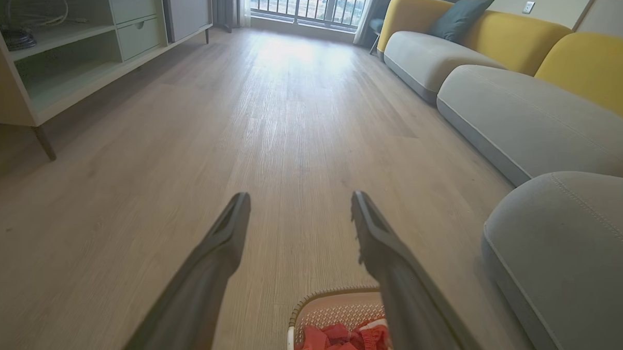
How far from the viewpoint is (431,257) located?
0.76m

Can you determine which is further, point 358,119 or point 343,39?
point 343,39

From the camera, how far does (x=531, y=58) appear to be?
1.63 meters

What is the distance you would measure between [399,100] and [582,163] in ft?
3.83

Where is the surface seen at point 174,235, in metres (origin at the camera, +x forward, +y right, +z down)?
(0.693, -0.378, 0.168)

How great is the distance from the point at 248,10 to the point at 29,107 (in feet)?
10.07

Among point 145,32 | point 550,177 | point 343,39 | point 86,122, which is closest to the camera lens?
point 550,177

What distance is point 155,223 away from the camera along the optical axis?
71.2 cm

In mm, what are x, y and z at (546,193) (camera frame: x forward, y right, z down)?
(556, 525, 41)

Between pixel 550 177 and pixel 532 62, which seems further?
pixel 532 62

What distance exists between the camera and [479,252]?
80.4 centimetres

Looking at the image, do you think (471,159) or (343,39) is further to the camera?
(343,39)

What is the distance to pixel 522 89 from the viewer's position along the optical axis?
1.20m

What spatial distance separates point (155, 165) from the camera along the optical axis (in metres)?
0.90

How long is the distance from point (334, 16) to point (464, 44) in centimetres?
195.4

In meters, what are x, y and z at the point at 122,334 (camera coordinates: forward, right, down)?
(0.491, -0.378, 0.319)

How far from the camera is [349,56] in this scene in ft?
9.19

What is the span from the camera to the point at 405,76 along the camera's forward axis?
2.16 metres

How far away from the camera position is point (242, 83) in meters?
1.67

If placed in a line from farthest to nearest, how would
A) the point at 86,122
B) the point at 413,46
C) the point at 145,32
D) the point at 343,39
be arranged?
1. the point at 343,39
2. the point at 413,46
3. the point at 145,32
4. the point at 86,122

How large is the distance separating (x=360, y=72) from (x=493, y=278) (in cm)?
202.1

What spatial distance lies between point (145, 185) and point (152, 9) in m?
1.07

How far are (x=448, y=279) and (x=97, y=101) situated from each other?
1.65 meters
